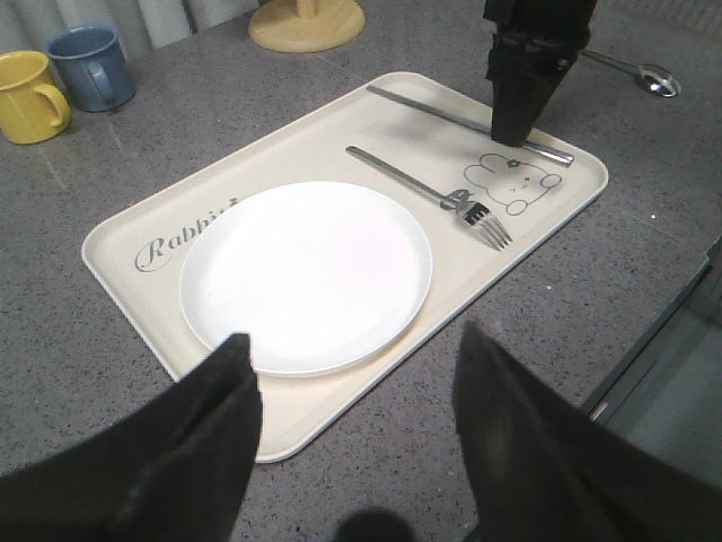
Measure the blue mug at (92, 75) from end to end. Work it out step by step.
True size ≈ 9.2 cm
Opposite edges: (77, 28), (103, 109)
Size in pixels = √((103 - 77)² + (109 - 28)²) = 85 px
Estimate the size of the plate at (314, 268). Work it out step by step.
True size ≈ 17.9 cm
Opposite edges: (184, 313), (427, 244)
Size in pixels = √((427 - 184)² + (313 - 244)²) = 253 px
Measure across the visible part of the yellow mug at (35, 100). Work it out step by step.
True size ≈ 9.0 cm
Opposite edges: (35, 51), (35, 141)
Size in pixels = 141 - 51 = 90 px
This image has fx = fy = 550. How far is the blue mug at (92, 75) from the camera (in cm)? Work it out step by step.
Depth = focal length · true size / size in pixels = 550 · 9.2 / 85 = 59.5 cm
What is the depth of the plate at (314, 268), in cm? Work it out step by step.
Depth = focal length · true size / size in pixels = 550 · 17.9 / 253 = 38.9 cm
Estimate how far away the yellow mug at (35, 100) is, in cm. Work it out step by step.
Depth = focal length · true size / size in pixels = 550 · 9.0 / 90 = 55.0 cm
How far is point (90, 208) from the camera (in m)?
0.497
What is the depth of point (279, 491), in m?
0.312
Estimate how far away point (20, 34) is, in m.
0.626
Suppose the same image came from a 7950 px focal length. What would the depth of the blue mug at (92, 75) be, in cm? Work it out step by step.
Depth = focal length · true size / size in pixels = 7950 · 9.2 / 85 = 860.5 cm
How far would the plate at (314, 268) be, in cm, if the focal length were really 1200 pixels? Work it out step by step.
Depth = focal length · true size / size in pixels = 1200 · 17.9 / 253 = 84.9 cm
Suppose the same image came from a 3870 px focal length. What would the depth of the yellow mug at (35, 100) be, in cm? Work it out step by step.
Depth = focal length · true size / size in pixels = 3870 · 9.0 / 90 = 387.0 cm
